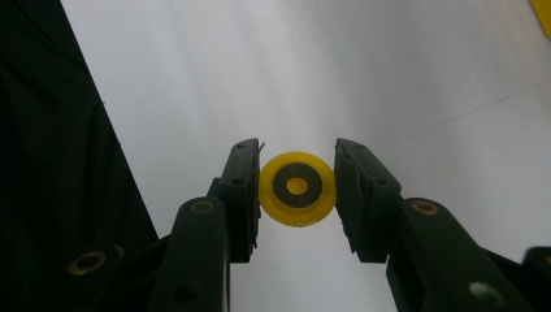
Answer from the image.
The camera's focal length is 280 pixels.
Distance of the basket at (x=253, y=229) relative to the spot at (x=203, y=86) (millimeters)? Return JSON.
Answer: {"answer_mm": null}
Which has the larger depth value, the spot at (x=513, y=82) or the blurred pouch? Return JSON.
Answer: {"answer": null}
checking depth order, the small yellow disc or the spot at (x=255, y=90) nearer the camera? Return JSON.
Answer: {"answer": "small yellow disc"}
